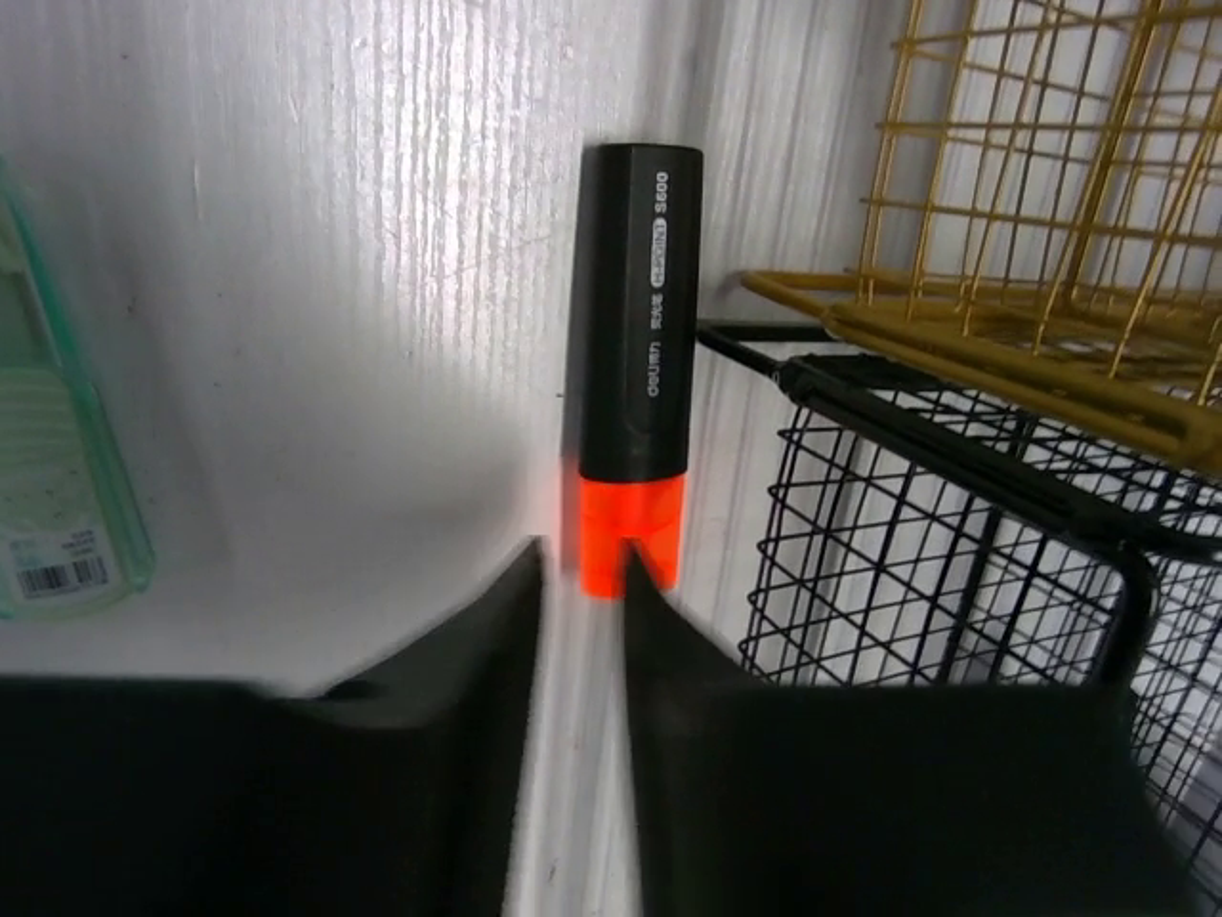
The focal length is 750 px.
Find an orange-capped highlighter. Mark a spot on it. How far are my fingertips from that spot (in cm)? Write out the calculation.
Where the fingertips would meet: pixel (579, 553), depth ≈ 14.9 cm
Orange-capped highlighter: pixel (646, 186), depth ≈ 15.4 cm
Forward = object depth - fingertip depth = 15.4 - 14.9 = 0.5 cm
Right of the fingertips ≈ 1.3 cm
Down from the fingertips ≈ -7.5 cm
Distance = √(forward² + right² + down²) = √(0.5² + 1.3² + (-7.5)²) = 7.6 cm
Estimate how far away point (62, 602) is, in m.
0.136
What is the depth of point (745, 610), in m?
0.228
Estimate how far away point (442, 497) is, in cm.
17.4
